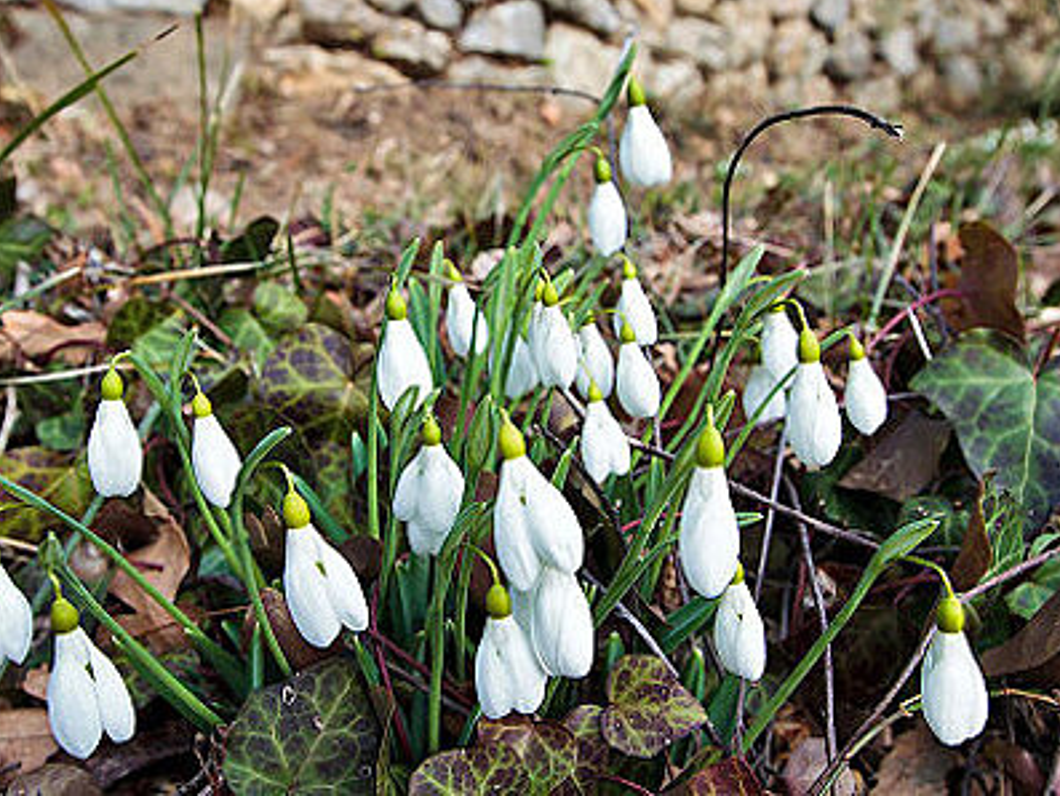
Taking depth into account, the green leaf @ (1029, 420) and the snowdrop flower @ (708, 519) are 13.4 centimeters apart.
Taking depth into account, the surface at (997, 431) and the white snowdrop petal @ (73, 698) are 21.6 centimeters apart.
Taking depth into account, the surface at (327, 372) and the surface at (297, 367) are 0.7 centimeters apart.
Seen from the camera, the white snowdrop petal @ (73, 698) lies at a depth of 27.6 centimeters.
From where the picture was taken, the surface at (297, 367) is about 38.6 centimeters away.
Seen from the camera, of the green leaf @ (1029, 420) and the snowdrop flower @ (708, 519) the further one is the green leaf.
